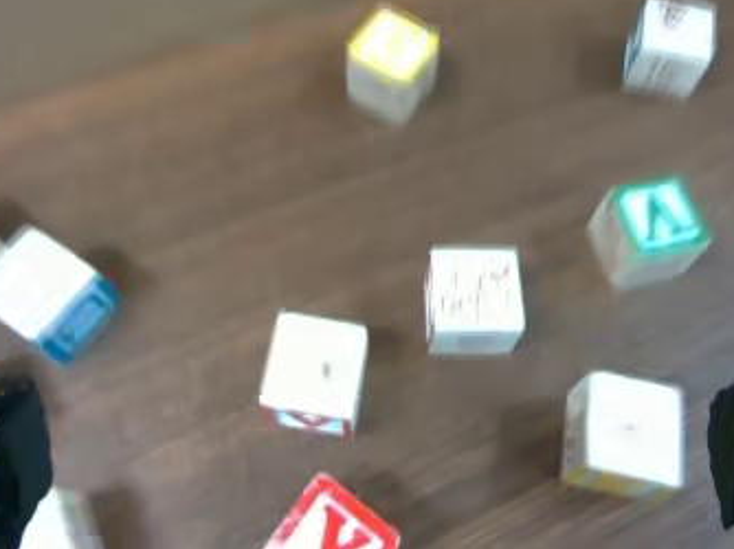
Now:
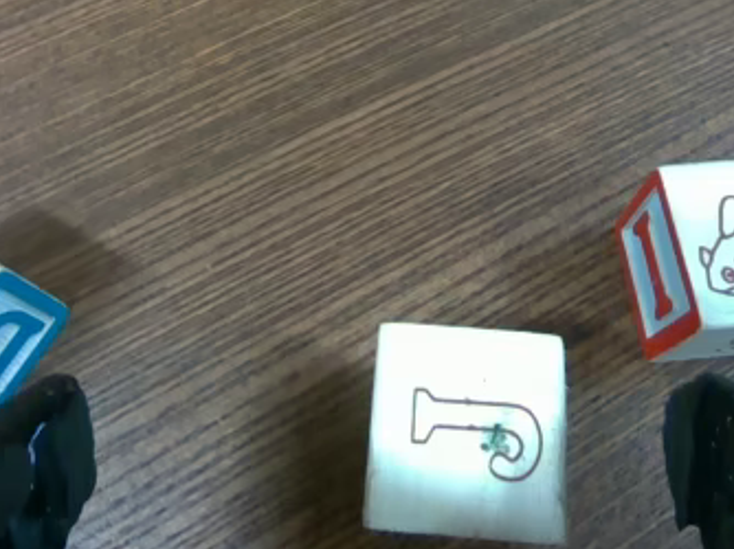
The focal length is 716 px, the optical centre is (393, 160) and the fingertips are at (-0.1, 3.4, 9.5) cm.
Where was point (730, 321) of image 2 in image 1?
[447, 329]
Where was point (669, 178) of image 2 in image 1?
[434, 254]
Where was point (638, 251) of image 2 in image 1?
[426, 293]
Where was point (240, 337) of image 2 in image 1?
[211, 323]
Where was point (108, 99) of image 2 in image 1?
[149, 185]
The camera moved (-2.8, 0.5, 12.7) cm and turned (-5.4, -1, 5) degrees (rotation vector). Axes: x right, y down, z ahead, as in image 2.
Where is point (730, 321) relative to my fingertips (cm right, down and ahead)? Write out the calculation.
Match in image 1: (447, 329)
Lens distortion: small
With the camera's turn undone = (447, 329) rotated by (5.4, 1, -5) degrees = (470, 254)
Disparity in x = 470 - 730 = -260 px
Pixels from centre = 470 - 393 = 77 px
Depth = (focal length × move right - pixels from centre × move ahead) / disparity = (716 × (-2.8) - 77 × 12.7) / (-260) = (-2004.8 - 977.9) / (-260) = -2982.7 / (-260) = 11.5 cm
Right of the camera = (x - centre x) × depth / focal length = (730 - 393) × 11.5 / 716 = 5.4 cm
Down from the camera = (y - centre y) × depth / focal length = (321 - 160) × 11.5 / 716 = 2.6 cm
From the fingertips = (right, down, depth) - fingertips = (5.4, 2.6, 11.5) - (-0.1, 3.4, 9.5) = (5.5, -0.8, 2.0) cm
Between the fingers? no
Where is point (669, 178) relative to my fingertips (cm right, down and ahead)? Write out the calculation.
Match in image 1: (434, 254)
Lens distortion: small
With the camera's turn undone = (434, 254) rotated by (5.4, 1, -5) degrees = (451, 182)
Disparity in x = 451 - 669 = -218 px
Pixels from centre = 451 - 393 = 58 px
Depth = (focal length × move right - pixels from centre × move ahead) / disparity = (716 × (-2.8) - 58 × 12.7) / (-218) = (-2004.8 - 736.6) / (-218) = -2741.4 / (-218) = 12.6 cm
Right of the camera = (x - centre x) × depth / focal length = (669 - 393) × 12.6 / 716 = 4.9 cm
Down from the camera = (y - centre y) × depth / focal length = (178 - 160) × 12.6 / 716 = 0.3 cm
From the fingertips = (right, down, depth) - fingertips = (4.9, 0.3, 12.6) - (-0.1, 3.4, 9.5) = (5.0, -3.1, 3.1) cm
Between the fingers? no
